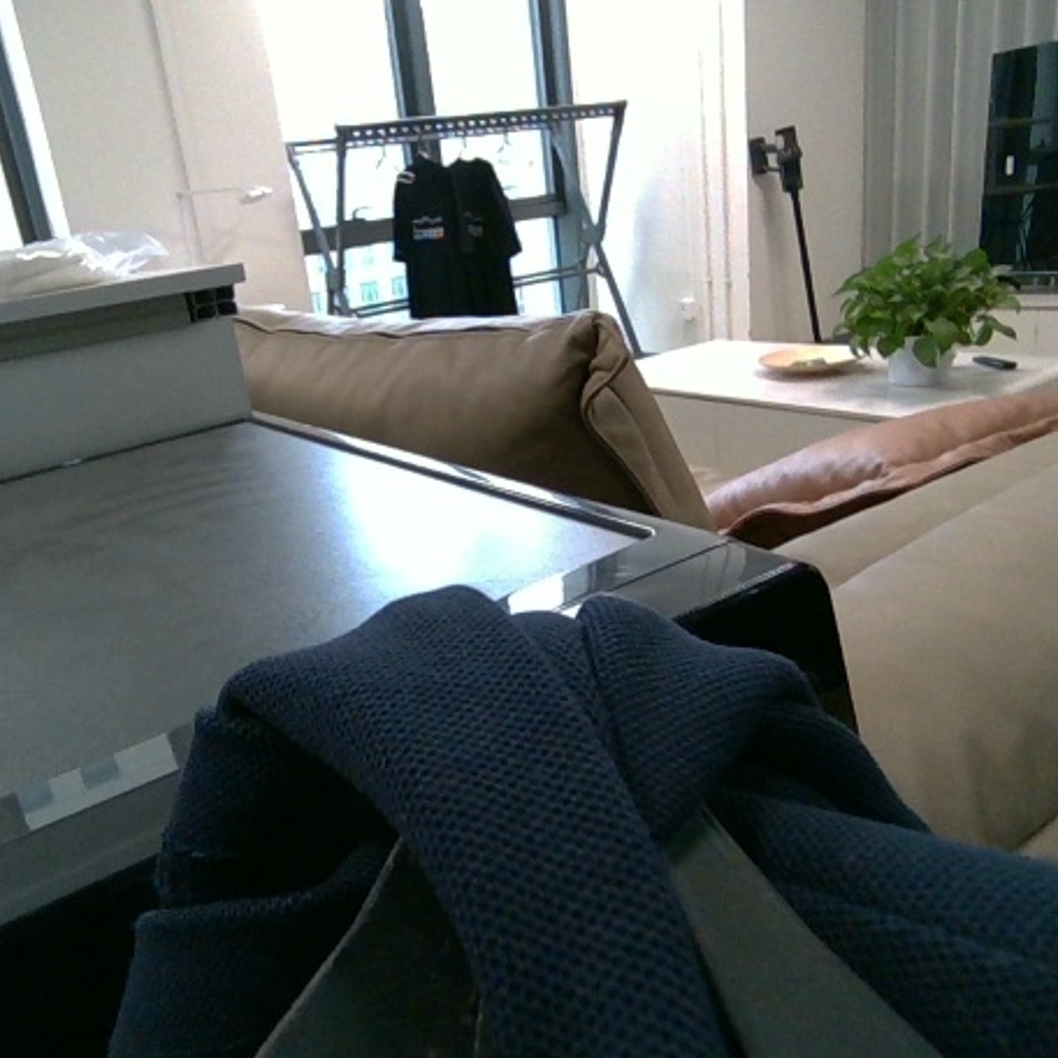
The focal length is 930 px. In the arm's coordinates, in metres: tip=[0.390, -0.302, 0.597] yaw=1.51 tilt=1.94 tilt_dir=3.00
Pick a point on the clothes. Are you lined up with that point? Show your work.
Clothes: at (560, 766)
Where the gripper would land, going straight down: (534, 717)
Offset right in the picture ≈ 0.000 m
Offset up in the picture ≈ -0.030 m
Picture right, in the arm's axes = (cos(yaw), sin(yaw)) = (cos(1.51), sin(1.51)) = (0.061, 0.998)
Picture up, in the arm's axes = (-sin(yaw), cos(yaw)) = (-0.998, 0.061)
Move = offset right × picture right + offset up × picture up = 0.000 × (0.061, 0.998) + (-0.030) × (-0.998, 0.061) = (0.030, -0.002) m
Target = tip + move = (0.390, -0.302) + (0.030, -0.002) = (0.420, -0.304) m
Length of the move = √(0.030² + (-0.002)²) = 0.030 m
Lined up (within 0.02 m)? 0.030 ≥ 0.02, so no
